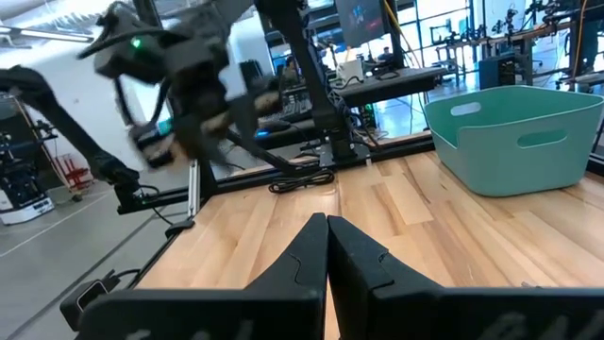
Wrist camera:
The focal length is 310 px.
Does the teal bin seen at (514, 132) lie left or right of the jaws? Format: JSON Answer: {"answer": "right"}
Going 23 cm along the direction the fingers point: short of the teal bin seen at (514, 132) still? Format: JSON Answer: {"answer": true}
